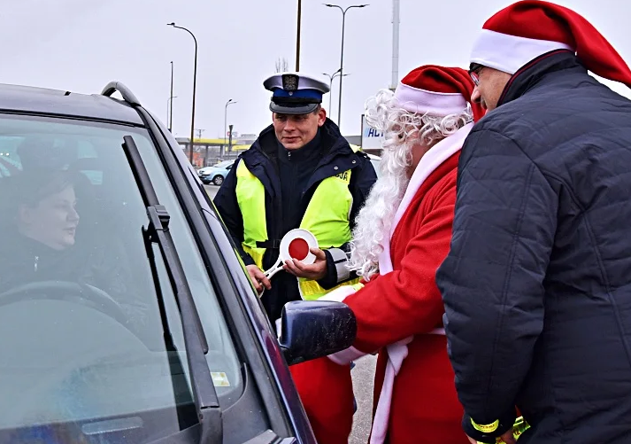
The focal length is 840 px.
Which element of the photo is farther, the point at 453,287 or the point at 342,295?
the point at 342,295

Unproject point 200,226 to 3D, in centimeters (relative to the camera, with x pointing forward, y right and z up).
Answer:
(178, -24, -1)

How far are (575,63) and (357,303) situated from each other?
2.98ft

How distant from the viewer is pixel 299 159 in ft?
12.1

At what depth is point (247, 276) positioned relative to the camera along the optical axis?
5.92ft

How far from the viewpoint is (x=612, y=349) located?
1763mm

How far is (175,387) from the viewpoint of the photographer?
4.87 ft

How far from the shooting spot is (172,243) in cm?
168

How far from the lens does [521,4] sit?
215cm

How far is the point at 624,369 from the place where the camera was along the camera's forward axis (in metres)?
1.75

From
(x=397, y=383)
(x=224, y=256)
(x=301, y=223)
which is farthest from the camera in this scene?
(x=301, y=223)

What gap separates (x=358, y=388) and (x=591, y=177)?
15.3 feet

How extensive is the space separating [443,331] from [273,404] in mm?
1097

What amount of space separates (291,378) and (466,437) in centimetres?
95

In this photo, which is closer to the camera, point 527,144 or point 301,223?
point 527,144

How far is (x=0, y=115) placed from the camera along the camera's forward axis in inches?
75.0

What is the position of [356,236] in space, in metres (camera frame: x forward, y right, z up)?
(2.97, 0.14, -0.05)

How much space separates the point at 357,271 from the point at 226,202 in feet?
3.19

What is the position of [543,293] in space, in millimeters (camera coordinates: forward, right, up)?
(1825, 484, -152)

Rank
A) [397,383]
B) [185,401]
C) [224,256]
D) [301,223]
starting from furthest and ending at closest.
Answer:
[301,223], [397,383], [224,256], [185,401]

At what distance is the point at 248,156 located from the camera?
372 centimetres

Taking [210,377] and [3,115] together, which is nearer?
[210,377]

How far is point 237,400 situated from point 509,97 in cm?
110
